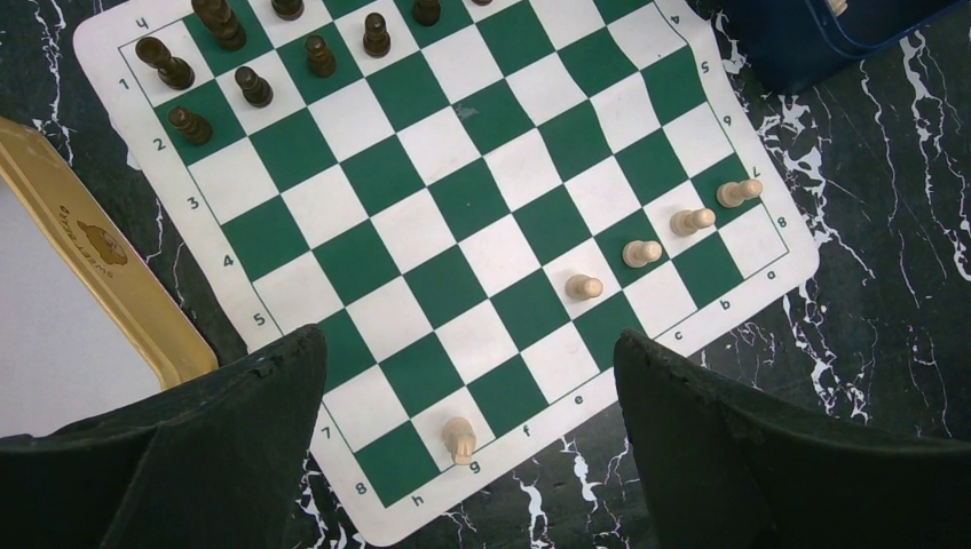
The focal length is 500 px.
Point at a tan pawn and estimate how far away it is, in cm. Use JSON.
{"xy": [733, 193], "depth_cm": 30.0}
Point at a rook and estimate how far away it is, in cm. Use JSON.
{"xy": [176, 73], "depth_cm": 26.2}
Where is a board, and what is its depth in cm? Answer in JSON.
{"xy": [395, 205], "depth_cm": 28.5}
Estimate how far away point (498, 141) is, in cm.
29.3
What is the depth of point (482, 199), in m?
0.29
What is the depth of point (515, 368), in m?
0.29
